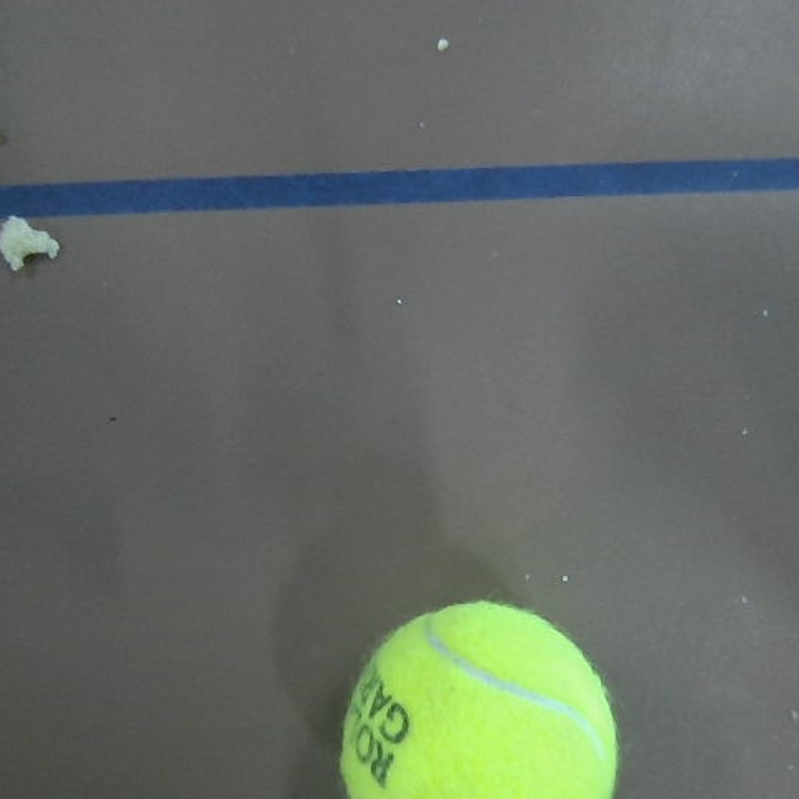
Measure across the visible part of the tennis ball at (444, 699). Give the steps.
Real span ≈ 6.2 cm
Endpoints: (352, 699), (606, 699)
Span in pixels = 606 − 352 = 254 px
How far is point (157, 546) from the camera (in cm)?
22.7
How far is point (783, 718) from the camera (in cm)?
23.3
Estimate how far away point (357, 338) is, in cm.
22.9
